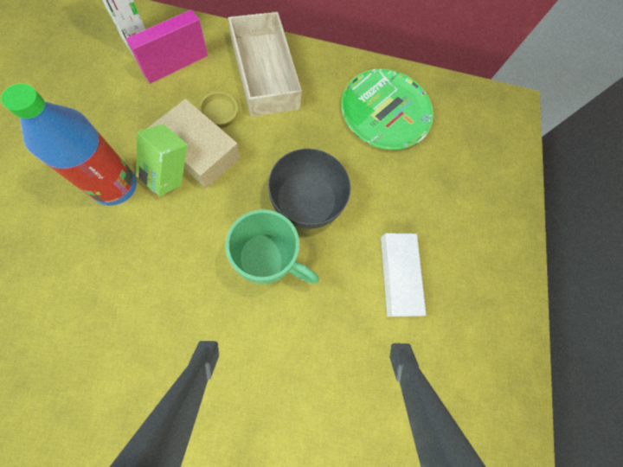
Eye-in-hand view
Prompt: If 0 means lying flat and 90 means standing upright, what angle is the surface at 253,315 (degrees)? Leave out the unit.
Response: 0

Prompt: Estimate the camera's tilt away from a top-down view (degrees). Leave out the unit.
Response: 18

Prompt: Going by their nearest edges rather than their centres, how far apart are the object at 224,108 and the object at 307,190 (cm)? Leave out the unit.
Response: 11.9

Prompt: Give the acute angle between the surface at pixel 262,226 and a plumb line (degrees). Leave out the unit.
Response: 7

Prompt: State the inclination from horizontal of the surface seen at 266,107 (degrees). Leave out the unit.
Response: 90

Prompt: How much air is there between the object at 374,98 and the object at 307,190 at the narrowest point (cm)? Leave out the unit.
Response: 8.4

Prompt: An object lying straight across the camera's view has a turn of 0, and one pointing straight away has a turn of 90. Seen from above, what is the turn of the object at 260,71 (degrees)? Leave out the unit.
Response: 75

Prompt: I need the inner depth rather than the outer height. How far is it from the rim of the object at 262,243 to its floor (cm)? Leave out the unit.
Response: 7.5

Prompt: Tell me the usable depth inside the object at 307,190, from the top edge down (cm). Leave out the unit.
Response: 5.0

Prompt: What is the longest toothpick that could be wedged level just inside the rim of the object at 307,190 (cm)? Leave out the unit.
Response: 11.6

